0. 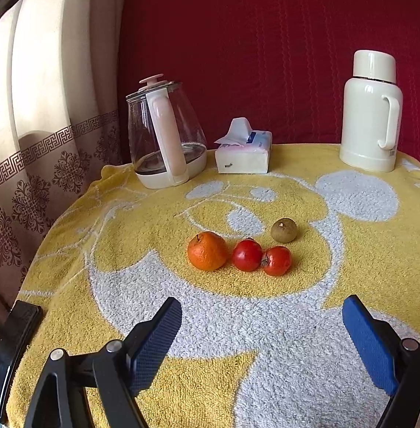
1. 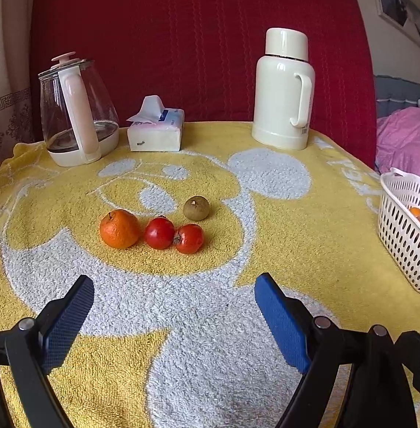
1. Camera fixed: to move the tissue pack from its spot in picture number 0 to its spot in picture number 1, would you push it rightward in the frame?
no
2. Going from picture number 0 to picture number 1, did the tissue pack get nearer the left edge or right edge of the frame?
left edge
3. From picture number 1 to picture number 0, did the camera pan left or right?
left
